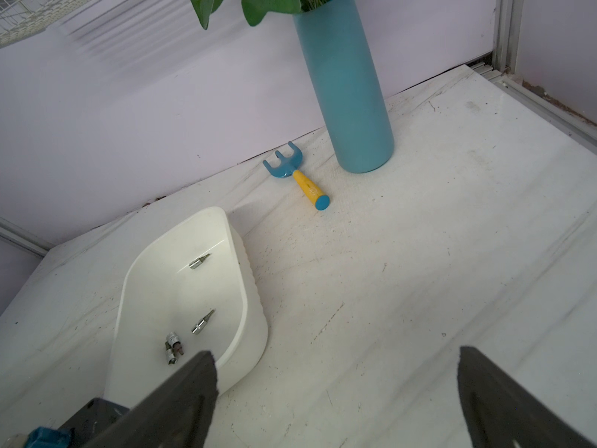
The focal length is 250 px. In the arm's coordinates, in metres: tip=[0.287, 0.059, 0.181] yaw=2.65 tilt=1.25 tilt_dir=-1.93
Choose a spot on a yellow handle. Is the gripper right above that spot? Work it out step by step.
Yellow handle: at (317, 196)
Going straight down, the gripper lands at: (407, 424)
Error right in the image ≈ -0.081 m
Error up in the image ≈ 0.256 m
Image right, in the arm's axes = (cos(yaw), sin(yaw)) = (cos(2.65), sin(2.65)) = (-0.882, 0.472)
Image up, in the arm's axes = (-sin(yaw), cos(yaw)) = (-0.472, -0.882)
Move = error right × image right + error up × image up = -0.081 × (-0.882, 0.472) + 0.256 × (-0.472, -0.882) = (-0.049, -0.264) m
New position = tip + move = (0.287, 0.059) + (-0.049, -0.264) = (0.238, -0.205) m
Distance to move = √((-0.049)² + (-0.264)²) = 0.269 m
Lined up (within 0.02 m)? 0.269 ≥ 0.02, so no
